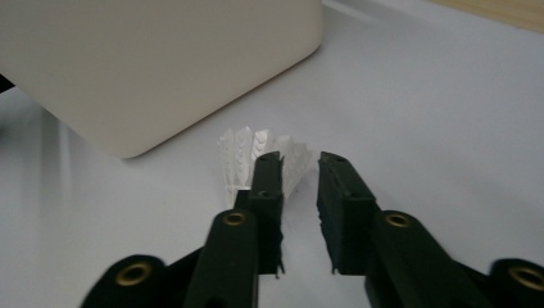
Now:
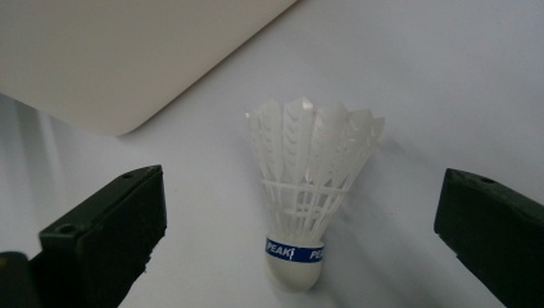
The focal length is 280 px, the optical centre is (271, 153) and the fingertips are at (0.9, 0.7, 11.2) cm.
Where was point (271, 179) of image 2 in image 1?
[228, 183]
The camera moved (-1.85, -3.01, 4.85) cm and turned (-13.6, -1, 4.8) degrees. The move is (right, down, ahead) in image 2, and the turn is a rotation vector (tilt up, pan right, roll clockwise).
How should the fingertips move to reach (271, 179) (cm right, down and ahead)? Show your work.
Match in image 1: (228, 183)
Lens distortion: small
Corrected for the turn = (228, 183) rotated by (13.6, 1, -4.8) degrees = (233, 120)
Disparity in y = 120 - 179 = -59 px
Pixels from centre = 120 - 153 = -33 px
Depth = (focal length * move down - pixels from centre * move ahead) / disparity = (280 * (-3.01) - (-33) * 4.85) / (-59) = (-842.8 - (-160.05)) / (-59) = -682.75 / (-59) = 11.6 cm
Right of the camera = (x - centre x) * depth / focal length = (271 - 271) * 11.6 / 280 = 0.0 cm
Down from the camera = (y - centre y) * depth / focal length = (179 - 153) * 11.6 / 280 = 1.1 cm
Offset = (right, down, depth) - fingertips = (0.0, 1.1, 11.6) - (0.9, 0.7, 11.2) = (-0.9, 0.4, 0.4) cm
Between the fingers? yes
